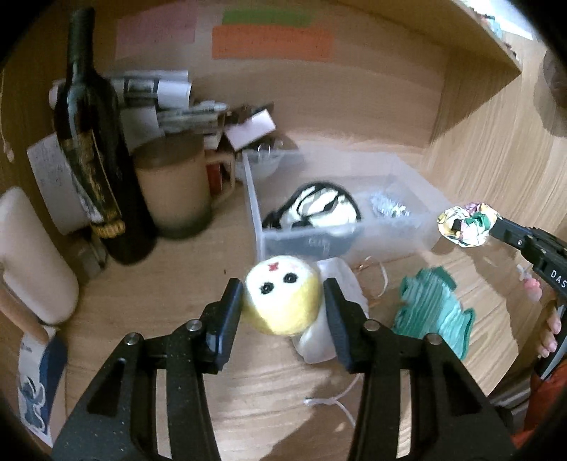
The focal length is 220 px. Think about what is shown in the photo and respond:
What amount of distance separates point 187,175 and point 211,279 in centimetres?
11.3

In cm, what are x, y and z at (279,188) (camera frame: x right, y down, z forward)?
(-0.5, -6.2, 32.8)

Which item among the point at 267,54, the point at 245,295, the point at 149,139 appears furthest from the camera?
the point at 267,54

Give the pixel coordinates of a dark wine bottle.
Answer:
(92, 142)

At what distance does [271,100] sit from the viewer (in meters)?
0.342

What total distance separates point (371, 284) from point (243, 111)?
290 mm

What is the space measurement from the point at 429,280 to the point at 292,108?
0.355 metres

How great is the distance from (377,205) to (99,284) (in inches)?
16.00

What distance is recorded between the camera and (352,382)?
14.6 centimetres

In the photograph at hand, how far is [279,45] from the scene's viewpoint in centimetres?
27.3

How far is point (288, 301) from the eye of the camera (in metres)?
0.101

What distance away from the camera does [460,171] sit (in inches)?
14.77

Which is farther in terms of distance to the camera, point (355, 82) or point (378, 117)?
point (378, 117)

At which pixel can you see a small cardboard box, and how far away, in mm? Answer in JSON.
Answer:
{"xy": [248, 128], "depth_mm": 299}

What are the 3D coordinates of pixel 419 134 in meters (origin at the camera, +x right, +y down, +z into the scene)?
(0.346, -0.241, 0.439)

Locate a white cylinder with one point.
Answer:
[32, 255]

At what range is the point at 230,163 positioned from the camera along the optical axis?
0.246 m

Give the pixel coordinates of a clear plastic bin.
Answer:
(255, 199)

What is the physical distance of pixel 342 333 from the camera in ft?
0.244

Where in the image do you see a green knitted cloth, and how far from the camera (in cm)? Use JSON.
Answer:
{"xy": [432, 309], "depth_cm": 14.1}

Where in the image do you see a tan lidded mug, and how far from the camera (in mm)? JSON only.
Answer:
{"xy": [174, 184], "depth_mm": 206}

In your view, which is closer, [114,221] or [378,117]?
[114,221]

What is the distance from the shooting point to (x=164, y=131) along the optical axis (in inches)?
8.82
